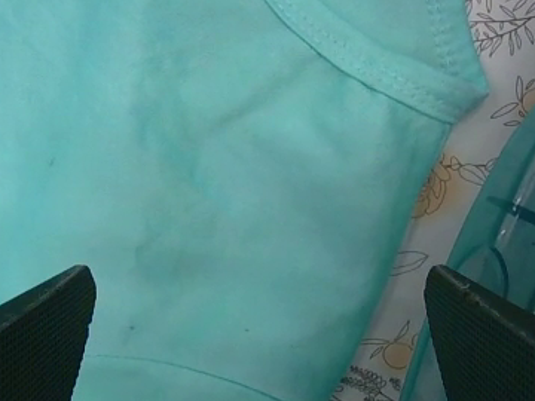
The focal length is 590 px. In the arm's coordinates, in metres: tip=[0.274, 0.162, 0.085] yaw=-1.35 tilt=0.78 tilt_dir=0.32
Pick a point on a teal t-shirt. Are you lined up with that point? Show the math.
Teal t-shirt: pixel (85, 66)
Spot straight below the gripper: (280, 236)
Offset right in the picture: about -0.074 m
Offset up in the picture: about 0.064 m
Picture right, in the arm's axes = (cos(yaw), sin(yaw)) = (cos(-1.35), sin(-1.35)) = (0.219, -0.976)
Picture up, in the arm's axes = (-sin(yaw), cos(yaw)) = (0.976, 0.219)
Move = offset right * picture right + offset up * picture up = -0.074 * (0.219, -0.976) + 0.064 * (0.976, 0.219) = (0.046, 0.086) m
Target = tip + move = (0.274, 0.162) + (0.046, 0.086) = (0.320, 0.248) m
Distance to move = sqrt(0.046^2 + 0.086^2) = 0.098 m
Lined up (within 0.02 m)? 0.098 >= 0.02, so no
